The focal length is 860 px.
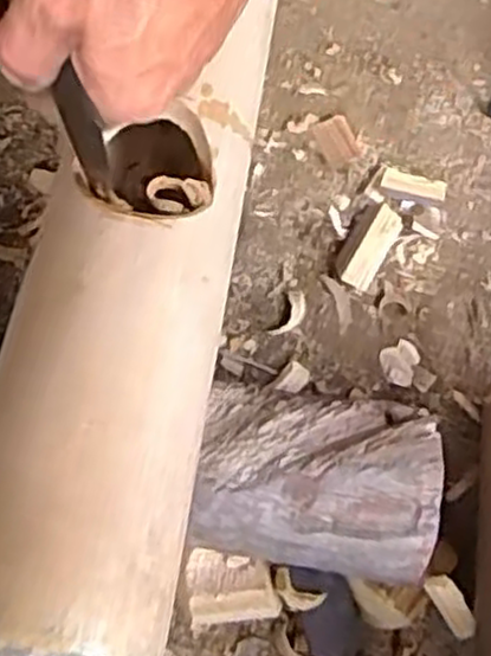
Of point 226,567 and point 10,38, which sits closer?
point 10,38

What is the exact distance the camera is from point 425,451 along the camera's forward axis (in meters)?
0.364

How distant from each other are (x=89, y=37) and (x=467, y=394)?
0.267 meters

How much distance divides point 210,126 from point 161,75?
72 mm

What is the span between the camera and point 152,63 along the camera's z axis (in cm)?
26.6

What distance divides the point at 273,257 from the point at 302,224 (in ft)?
0.083

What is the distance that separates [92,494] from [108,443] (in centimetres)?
1.7

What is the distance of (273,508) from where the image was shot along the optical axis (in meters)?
0.355

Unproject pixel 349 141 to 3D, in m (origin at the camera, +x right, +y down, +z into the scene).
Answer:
(0.058, -0.105, 0.476)

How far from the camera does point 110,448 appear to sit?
0.283 meters

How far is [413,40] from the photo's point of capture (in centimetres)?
50.2

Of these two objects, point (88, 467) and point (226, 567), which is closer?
point (88, 467)

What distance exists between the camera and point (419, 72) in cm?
49.4

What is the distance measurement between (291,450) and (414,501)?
5.3 centimetres

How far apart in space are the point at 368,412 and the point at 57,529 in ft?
0.532

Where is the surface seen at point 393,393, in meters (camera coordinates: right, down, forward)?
(0.072, 0.031, 0.432)

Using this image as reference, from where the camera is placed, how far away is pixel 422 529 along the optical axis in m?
0.360

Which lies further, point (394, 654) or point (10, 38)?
point (394, 654)

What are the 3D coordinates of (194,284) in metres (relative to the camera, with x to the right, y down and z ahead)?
(-0.019, -0.017, 0.319)

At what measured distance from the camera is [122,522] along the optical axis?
0.277 metres

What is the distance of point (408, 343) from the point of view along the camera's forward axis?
0.440m
